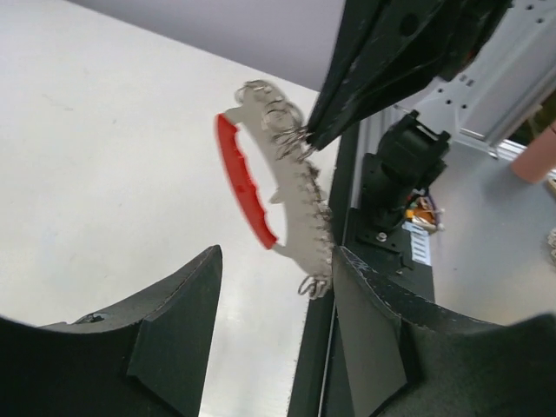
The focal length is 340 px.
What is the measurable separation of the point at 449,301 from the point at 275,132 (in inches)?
15.12

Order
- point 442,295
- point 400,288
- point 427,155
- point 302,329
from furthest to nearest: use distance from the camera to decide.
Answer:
point 442,295 > point 427,155 > point 302,329 > point 400,288

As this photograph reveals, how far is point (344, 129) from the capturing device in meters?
0.196

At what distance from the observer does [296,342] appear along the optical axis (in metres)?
0.373

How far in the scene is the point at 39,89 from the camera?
512mm

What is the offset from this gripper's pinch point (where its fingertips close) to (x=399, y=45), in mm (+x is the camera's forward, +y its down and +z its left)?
(2, -92, -55)

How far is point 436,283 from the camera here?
1.539 feet

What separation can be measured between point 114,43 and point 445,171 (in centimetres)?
66.6

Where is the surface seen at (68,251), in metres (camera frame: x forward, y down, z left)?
(0.372, 0.041, 0.234)

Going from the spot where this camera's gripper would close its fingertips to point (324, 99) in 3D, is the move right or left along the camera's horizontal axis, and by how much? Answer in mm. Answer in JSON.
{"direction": "right", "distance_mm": 26}

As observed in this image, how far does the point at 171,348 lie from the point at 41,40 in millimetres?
715

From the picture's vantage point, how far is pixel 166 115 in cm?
54.6

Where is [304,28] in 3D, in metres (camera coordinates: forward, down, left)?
(0.671, -0.368, -0.048)

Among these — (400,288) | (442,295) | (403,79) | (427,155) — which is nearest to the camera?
(400,288)

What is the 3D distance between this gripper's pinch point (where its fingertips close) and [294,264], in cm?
28.9

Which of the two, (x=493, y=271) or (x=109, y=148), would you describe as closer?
(x=109, y=148)

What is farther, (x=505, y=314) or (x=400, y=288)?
(x=505, y=314)

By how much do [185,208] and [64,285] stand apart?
0.161 metres

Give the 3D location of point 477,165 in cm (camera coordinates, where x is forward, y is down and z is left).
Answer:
(68.2, -9.8, -39.8)

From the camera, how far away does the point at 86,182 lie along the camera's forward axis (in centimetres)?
43.2

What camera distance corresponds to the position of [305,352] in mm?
371

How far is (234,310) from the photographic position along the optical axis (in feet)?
1.240

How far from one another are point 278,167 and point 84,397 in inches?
6.55

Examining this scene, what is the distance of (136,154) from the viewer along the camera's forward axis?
0.481 meters

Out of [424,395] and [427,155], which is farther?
[427,155]

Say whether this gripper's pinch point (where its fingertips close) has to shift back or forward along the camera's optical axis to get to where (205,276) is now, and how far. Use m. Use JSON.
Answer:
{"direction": "back", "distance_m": 0.033}

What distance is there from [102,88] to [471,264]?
641 millimetres
